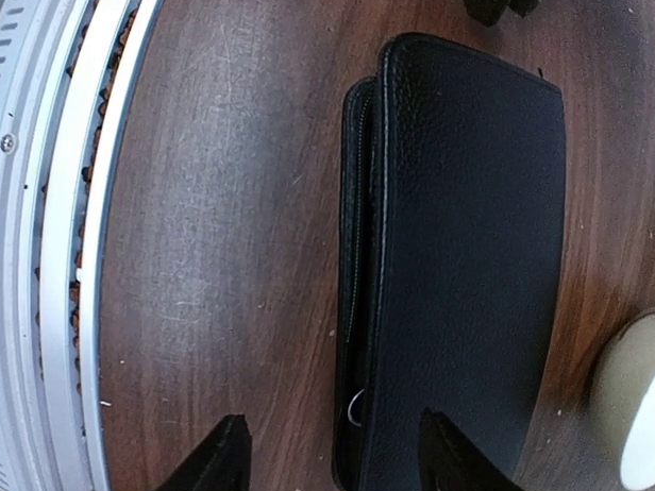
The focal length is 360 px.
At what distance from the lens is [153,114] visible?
15.0 centimetres

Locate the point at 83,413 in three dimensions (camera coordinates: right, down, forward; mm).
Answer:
(-145, 101, 164)

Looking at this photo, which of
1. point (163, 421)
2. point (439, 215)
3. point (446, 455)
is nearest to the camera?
point (446, 455)

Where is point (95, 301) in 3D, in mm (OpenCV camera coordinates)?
(-120, 29, 158)

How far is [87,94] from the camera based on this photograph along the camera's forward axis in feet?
0.480

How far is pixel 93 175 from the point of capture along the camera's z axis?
152mm

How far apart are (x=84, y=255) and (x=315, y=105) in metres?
0.136

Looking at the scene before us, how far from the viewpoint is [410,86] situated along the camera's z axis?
11.1 centimetres

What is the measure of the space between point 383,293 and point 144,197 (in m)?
0.118

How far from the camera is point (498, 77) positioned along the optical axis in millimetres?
120

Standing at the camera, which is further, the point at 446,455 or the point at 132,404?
the point at 132,404

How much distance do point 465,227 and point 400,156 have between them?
0.036 m

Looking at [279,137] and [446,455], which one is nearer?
[446,455]

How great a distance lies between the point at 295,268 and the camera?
6.33 inches

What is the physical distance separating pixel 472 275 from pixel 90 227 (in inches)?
6.92

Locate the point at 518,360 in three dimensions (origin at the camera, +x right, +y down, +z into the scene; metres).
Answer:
(0.086, 0.052, 0.141)

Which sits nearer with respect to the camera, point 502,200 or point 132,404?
point 502,200

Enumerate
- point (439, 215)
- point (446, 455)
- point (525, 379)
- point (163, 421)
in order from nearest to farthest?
point (446, 455), point (439, 215), point (525, 379), point (163, 421)

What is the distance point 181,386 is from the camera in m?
0.164

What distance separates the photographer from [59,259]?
0.154 metres

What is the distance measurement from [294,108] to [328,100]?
0.052 ft

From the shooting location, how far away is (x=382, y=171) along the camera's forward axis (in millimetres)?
113

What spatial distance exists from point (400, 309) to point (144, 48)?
0.170 meters
